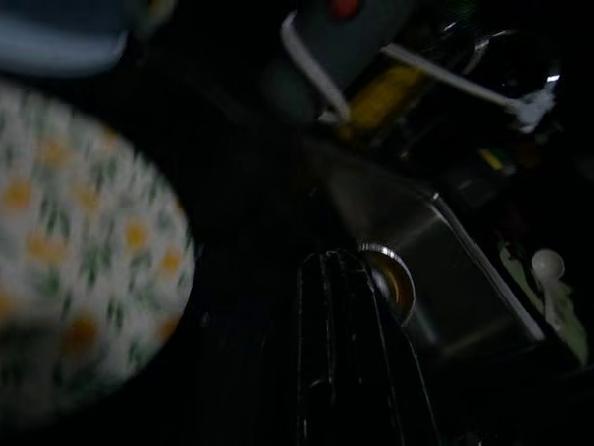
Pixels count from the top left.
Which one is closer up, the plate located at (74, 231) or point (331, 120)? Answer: The plate located at (74, 231) sits closer.
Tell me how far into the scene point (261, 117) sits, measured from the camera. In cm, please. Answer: Its depth is about 45.8 centimeters.
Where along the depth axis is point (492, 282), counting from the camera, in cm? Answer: Approximately 75.5 centimeters.
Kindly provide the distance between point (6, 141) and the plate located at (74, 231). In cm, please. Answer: roughly 6.5 centimeters
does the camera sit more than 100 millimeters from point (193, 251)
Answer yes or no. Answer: Yes
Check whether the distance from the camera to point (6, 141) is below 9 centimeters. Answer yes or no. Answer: No
